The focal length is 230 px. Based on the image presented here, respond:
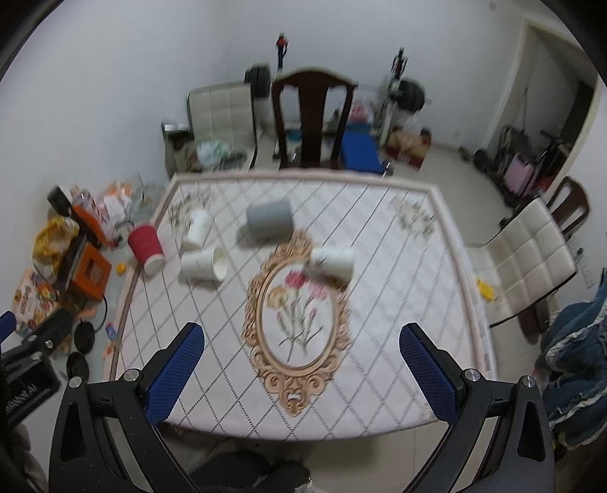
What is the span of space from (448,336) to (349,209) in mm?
408

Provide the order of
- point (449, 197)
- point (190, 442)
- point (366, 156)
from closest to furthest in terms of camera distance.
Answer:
1. point (190, 442)
2. point (366, 156)
3. point (449, 197)

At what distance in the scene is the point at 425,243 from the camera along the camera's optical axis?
1.845 ft

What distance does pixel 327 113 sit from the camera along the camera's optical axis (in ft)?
6.210

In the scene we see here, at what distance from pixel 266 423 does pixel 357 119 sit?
2.076 metres

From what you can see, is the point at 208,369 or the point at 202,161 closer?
the point at 208,369

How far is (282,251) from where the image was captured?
1.751 feet

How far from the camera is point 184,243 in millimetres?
492

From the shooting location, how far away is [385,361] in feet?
1.331

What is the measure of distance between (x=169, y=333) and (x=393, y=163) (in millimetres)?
2140

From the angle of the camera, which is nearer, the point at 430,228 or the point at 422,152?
the point at 430,228

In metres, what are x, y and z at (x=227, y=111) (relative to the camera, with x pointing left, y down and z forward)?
(0.427, -0.834, 1.100)

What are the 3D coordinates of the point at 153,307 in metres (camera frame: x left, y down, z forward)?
(0.335, 0.113, 0.445)

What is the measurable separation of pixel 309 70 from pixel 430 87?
1599 millimetres

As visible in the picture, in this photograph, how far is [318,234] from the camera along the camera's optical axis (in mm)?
562

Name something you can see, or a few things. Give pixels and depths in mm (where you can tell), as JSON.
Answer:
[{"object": "white padded chair", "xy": [527, 258]}, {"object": "red cup", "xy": [146, 244], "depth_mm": 457}, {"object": "grey cup", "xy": [270, 219], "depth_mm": 494}, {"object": "patterned tablecloth", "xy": [398, 303], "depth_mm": 471}, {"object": "dark wooden chair", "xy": [313, 117], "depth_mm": 1039}, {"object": "white cup", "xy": [332, 263], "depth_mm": 457}]

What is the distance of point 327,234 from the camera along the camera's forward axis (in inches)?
22.24

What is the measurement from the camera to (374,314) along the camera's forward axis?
1.502 feet
